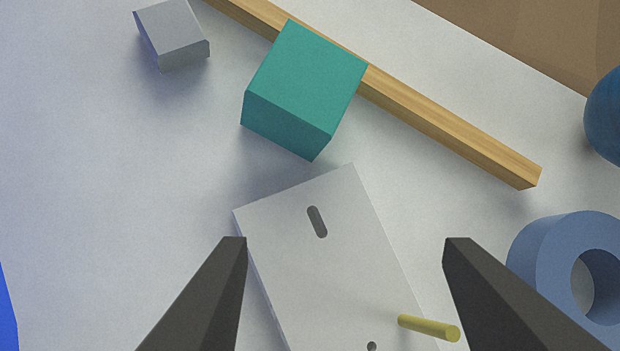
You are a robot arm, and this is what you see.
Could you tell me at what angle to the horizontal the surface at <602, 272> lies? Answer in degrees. 90
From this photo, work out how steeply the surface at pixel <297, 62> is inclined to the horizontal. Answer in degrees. 0
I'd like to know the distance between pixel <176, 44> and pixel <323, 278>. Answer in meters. 0.11
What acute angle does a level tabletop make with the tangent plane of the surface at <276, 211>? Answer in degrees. 0
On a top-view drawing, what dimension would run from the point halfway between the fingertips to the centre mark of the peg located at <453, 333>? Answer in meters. 0.05
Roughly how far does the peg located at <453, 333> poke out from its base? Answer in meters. 0.04
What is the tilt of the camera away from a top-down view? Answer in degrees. 18
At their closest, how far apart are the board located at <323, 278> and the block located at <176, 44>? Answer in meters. 0.07
